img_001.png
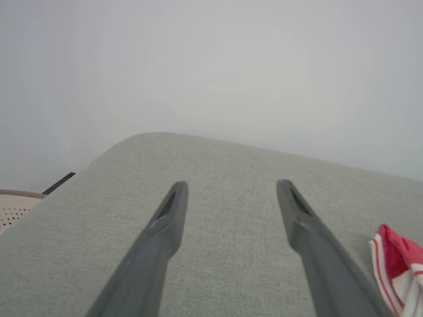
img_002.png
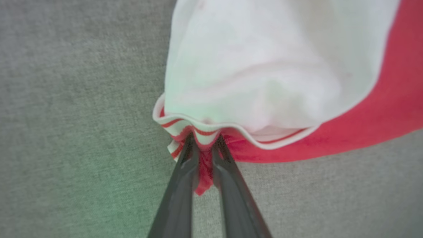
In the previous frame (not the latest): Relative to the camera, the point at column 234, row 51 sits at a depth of 51.2 centimeters.
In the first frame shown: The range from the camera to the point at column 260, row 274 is 21.6 centimeters.
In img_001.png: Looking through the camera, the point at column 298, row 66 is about 49.7 centimeters away.
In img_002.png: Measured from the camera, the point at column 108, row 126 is 10.6 centimeters away.
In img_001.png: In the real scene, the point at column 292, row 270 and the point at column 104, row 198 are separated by 25.0 centimeters, point to point.
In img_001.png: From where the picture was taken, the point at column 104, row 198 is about 31.3 centimeters away.
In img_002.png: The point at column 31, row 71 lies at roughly 9.4 centimeters from the camera.
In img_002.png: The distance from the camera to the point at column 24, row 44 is 9.1 centimeters.
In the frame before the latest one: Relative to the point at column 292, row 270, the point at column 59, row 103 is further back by 45.3 centimeters.
